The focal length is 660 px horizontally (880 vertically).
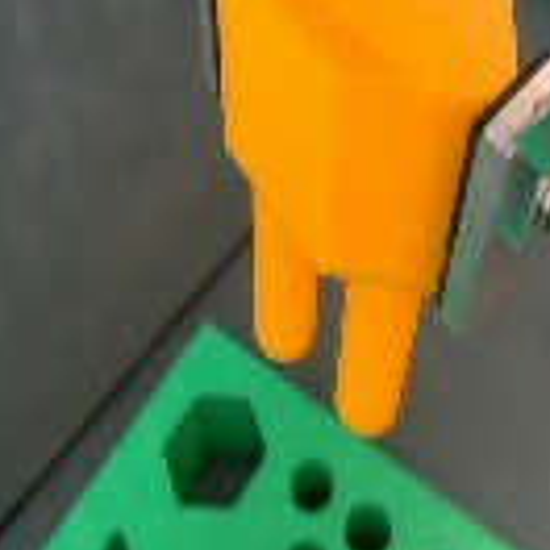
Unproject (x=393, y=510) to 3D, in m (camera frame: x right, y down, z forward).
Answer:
(0.056, 0.083, 0.301)

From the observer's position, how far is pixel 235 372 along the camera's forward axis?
350 mm

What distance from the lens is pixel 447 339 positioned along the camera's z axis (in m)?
0.400

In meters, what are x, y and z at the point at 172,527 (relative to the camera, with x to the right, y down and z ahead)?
(-0.048, 0.090, 0.311)

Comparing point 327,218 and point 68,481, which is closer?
point 327,218

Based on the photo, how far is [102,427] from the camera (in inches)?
15.85

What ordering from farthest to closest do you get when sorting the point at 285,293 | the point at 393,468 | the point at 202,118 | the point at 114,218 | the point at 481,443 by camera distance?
the point at 202,118
the point at 114,218
the point at 481,443
the point at 393,468
the point at 285,293

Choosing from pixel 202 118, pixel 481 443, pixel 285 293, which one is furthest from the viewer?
pixel 202 118

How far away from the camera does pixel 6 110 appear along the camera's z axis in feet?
1.267

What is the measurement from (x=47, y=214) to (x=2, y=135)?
0.137 ft

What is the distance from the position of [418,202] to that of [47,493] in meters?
0.321

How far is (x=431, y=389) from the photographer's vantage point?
15.19 inches

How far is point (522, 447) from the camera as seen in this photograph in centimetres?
36.0

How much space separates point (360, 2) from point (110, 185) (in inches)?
12.17

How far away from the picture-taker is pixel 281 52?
13.0cm

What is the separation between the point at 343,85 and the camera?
0.120 m

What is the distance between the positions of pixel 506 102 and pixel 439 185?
19 mm

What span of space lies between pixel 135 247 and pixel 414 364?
0.602 ft

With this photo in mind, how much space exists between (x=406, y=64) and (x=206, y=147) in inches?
13.17

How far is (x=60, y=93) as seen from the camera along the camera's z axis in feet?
1.317

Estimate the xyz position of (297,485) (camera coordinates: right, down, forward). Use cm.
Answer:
(1.2, 7.9, 32.5)

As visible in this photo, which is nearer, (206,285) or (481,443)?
(481,443)

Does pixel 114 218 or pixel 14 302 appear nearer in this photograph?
pixel 14 302
